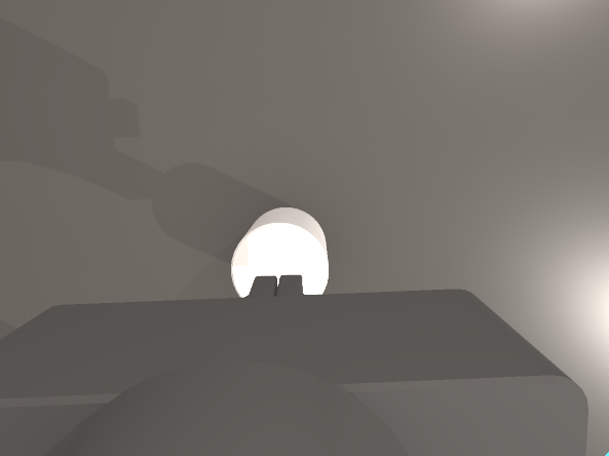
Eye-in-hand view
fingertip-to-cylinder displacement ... right 0 mm / up 10 mm / forward 20 mm
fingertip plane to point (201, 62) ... 62 mm
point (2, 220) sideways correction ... left 139 mm
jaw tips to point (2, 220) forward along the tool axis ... 65 mm
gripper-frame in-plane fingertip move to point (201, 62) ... left 38 mm / up 90 mm
